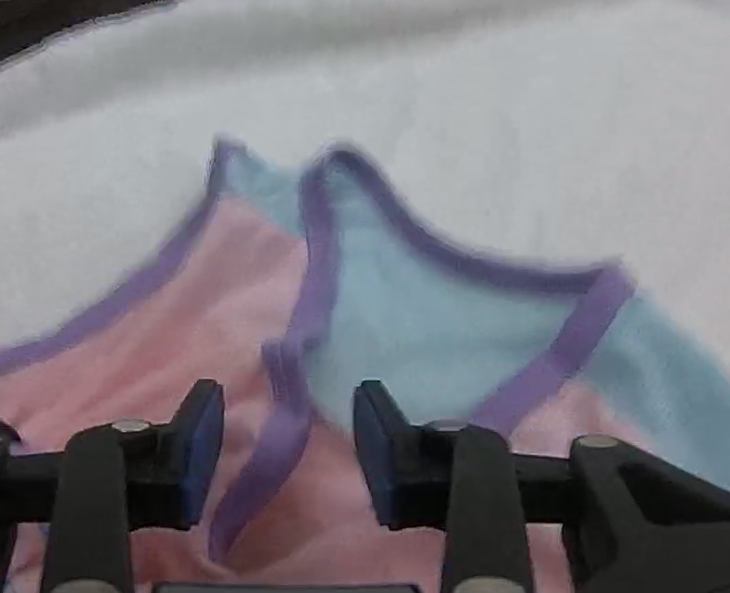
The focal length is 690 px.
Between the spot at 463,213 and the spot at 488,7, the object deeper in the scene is the spot at 488,7.
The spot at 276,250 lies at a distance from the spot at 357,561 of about 4.5 inches.
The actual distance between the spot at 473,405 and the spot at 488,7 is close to 9.5 inches.
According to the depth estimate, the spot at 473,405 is 7.7 inches from the camera.
